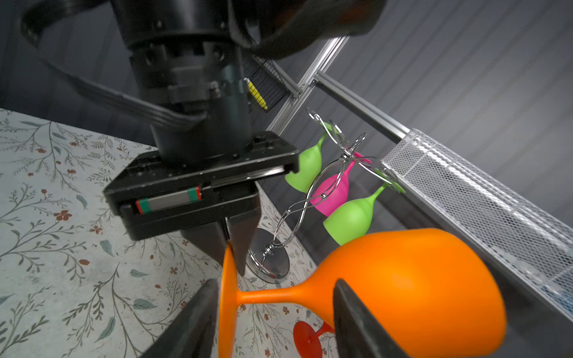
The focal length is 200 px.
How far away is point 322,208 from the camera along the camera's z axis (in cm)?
51.7

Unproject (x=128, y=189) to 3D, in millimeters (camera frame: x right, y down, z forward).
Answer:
(-71, 7, 97)

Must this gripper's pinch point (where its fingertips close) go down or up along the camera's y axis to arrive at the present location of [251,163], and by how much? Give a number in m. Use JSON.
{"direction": "up", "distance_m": 0.056}

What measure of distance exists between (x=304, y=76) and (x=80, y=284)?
0.807 m

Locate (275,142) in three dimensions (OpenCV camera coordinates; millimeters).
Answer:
(-1, -20, 136)

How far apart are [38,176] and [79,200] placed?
2.64 inches

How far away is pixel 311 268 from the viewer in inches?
24.37

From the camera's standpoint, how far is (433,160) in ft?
1.471

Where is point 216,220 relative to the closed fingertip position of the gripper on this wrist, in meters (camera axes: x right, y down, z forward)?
(-0.033, -0.026, 0.020)

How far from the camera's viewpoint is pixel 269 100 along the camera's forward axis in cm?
76.6

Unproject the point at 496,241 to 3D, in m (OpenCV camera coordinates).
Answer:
(0.432, 0.123, 0.393)

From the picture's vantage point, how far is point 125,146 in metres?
0.497

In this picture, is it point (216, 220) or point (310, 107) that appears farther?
point (310, 107)

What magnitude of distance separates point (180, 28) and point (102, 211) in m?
0.384

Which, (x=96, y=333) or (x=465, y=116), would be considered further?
(x=465, y=116)

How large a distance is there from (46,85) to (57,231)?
1.067 ft

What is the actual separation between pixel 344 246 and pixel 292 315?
0.370m

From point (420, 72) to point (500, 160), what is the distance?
30.0 cm

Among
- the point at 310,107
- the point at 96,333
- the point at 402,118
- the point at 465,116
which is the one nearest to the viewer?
the point at 96,333

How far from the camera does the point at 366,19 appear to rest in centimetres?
9.1

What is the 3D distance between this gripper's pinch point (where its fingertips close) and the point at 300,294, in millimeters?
57

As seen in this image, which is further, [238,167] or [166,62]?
[238,167]

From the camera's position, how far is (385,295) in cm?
12.0

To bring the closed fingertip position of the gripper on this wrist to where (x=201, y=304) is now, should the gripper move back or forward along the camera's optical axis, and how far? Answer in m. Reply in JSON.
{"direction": "back", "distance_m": 0.018}

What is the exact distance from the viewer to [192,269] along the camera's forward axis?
371 mm

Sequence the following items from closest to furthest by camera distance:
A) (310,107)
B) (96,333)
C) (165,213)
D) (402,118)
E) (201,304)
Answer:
(201,304), (165,213), (96,333), (402,118), (310,107)

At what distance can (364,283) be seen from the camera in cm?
12.6
